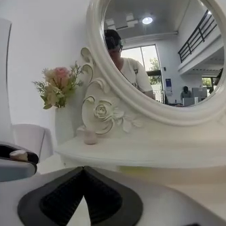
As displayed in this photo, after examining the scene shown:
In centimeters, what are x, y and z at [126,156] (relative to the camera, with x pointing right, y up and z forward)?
(3.7, -10.8, 25.2)

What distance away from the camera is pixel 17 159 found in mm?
107

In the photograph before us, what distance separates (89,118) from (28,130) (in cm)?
46.0

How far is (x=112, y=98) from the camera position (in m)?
0.329

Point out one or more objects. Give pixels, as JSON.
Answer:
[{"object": "oval mirror", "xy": [172, 45]}]

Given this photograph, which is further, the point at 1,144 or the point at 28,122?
the point at 28,122

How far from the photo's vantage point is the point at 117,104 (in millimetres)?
328

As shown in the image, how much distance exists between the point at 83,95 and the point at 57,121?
0.145m

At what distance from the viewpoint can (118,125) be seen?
333 millimetres

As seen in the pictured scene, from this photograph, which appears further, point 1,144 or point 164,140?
point 164,140

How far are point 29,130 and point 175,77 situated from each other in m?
0.745

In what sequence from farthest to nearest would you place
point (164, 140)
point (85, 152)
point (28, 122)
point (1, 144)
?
point (28, 122), point (164, 140), point (85, 152), point (1, 144)

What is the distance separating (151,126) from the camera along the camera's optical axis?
312 mm

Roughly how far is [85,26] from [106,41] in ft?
0.410

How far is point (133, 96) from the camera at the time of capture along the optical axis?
0.998 ft

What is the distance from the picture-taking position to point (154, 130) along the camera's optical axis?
31.2 cm

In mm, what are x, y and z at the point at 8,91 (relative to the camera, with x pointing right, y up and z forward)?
(-829, 193, 549)

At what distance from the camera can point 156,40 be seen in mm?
303
